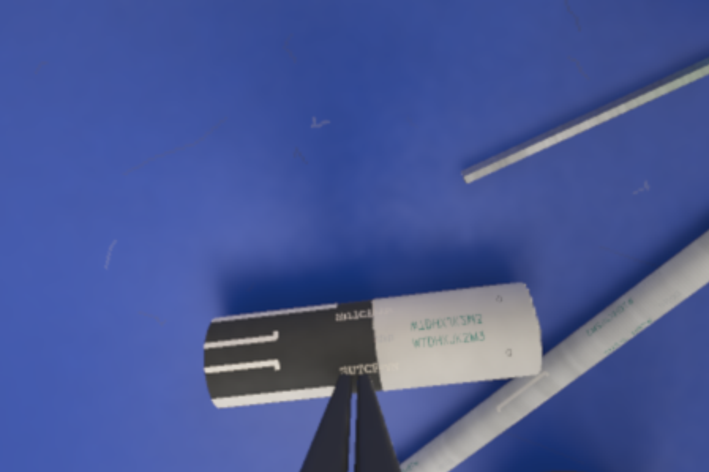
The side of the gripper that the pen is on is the right.
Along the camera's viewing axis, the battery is 11.5 centimetres out.
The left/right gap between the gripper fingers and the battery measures 0.4 centimetres right.
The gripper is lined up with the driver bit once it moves 5.0 centimetres right and 5.1 centimetres up.
